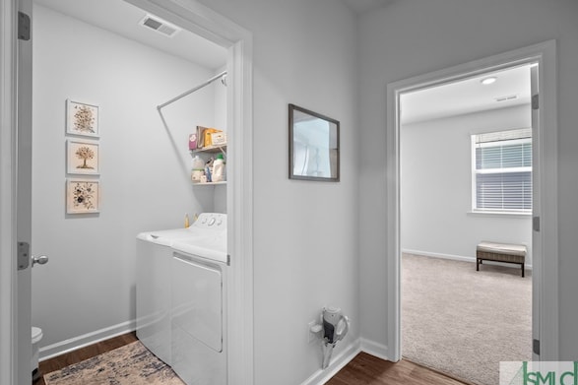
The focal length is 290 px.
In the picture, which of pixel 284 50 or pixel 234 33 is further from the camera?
pixel 284 50

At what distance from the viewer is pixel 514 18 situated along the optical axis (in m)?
1.77

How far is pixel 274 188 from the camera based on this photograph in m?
1.65

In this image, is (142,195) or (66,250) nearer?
(66,250)

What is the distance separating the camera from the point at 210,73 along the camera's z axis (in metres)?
3.30

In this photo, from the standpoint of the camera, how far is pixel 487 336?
2.59 metres

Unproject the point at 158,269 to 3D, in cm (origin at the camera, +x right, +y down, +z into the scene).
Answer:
(-97, 57, 210)

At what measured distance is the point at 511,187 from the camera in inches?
197

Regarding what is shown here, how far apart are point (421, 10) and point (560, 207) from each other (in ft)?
5.27

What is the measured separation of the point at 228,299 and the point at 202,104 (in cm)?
242

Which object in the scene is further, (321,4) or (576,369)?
(321,4)

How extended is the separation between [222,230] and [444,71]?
2.12 metres

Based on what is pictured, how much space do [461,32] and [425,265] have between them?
416 cm

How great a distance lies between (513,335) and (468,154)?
142 inches

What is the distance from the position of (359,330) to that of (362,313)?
14 cm

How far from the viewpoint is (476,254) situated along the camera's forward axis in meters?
4.96

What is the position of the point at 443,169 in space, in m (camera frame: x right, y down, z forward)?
(3.01, -0.44, 5.62)

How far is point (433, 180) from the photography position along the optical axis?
226 inches

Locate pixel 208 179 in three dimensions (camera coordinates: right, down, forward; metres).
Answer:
(-0.84, -0.13, 2.94)

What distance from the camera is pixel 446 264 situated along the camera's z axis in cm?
519

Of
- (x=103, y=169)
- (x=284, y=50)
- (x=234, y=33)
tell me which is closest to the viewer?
(x=234, y=33)

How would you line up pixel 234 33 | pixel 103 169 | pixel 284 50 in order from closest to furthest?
pixel 234 33 < pixel 284 50 < pixel 103 169

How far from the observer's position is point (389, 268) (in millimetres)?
2239
